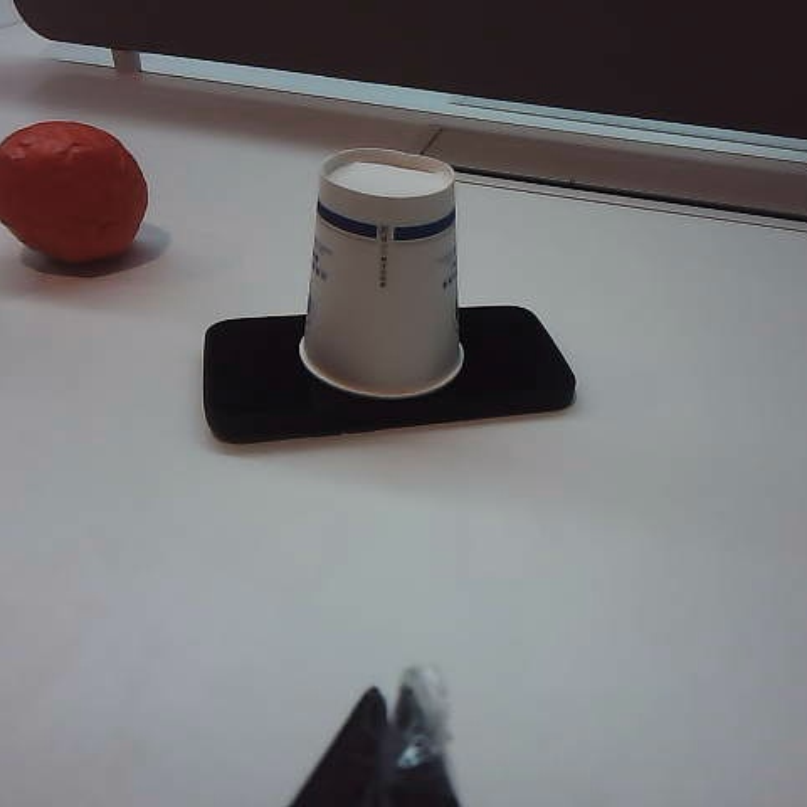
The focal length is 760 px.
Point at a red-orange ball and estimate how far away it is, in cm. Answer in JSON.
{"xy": [69, 190], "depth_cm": 38.4}
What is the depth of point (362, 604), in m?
0.253
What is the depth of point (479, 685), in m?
0.233
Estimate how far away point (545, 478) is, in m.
0.309
